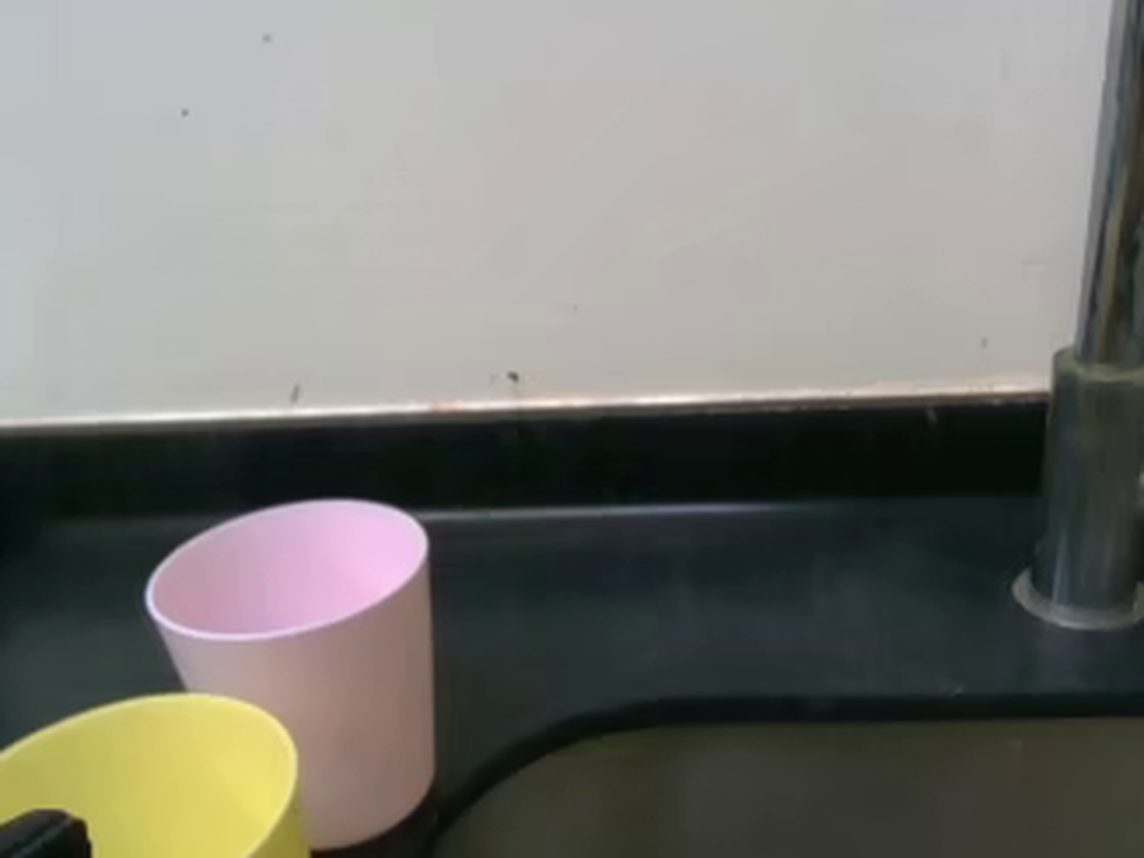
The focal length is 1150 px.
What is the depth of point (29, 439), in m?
0.51
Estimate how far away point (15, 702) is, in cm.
40.8
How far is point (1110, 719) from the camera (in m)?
0.38
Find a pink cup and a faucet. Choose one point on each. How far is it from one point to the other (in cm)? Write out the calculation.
Pink cup: at (288, 597), depth ≈ 33.8 cm
Faucet: at (1128, 464), depth ≈ 39.0 cm
Offset in the image plane ≈ 27.2 cm
Depth offset = 39.0 − 33.8 = 5.2 cm
Straight-line distance = √(offset in the image plane² + depth offset²) = √(27.2² + 5.2²) = 27.7 cm
